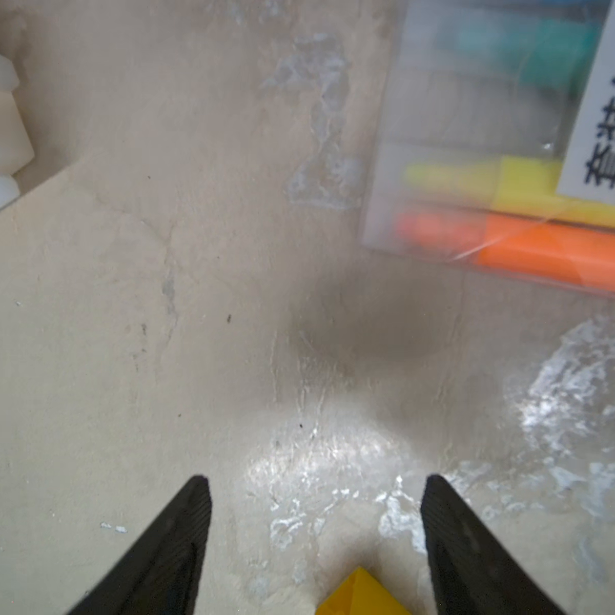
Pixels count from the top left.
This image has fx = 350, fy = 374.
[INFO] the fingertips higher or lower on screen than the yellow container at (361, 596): higher
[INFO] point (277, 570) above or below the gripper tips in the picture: below
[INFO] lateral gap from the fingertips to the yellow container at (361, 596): right: 2 centimeters
